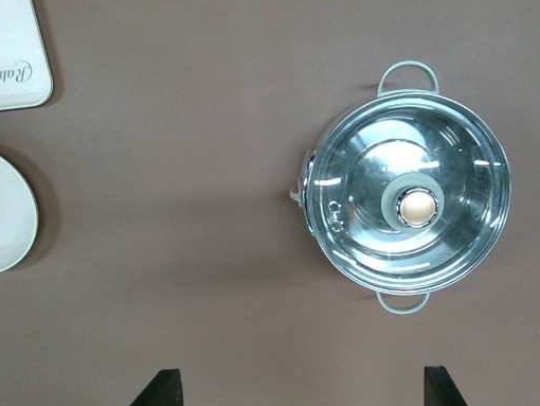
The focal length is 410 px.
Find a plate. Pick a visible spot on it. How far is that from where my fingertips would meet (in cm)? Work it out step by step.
Where the fingertips would meet: pixel (303, 374), depth ≈ 16.4 cm
Plate: pixel (14, 213), depth ≈ 61.2 cm
Forward = object depth - fingertip depth = 61.2 - 16.4 = 44.8 cm
Right of the fingertips ≈ -46.7 cm
Down from the fingertips ≈ -7.7 cm
Distance = sqrt(forward^2 + right^2 + down^2) = sqrt(44.8^2 + (-46.7)^2 + (-7.7)^2) = 65.2 cm
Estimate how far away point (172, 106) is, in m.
0.589
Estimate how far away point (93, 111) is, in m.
0.590
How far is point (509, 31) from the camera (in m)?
0.567
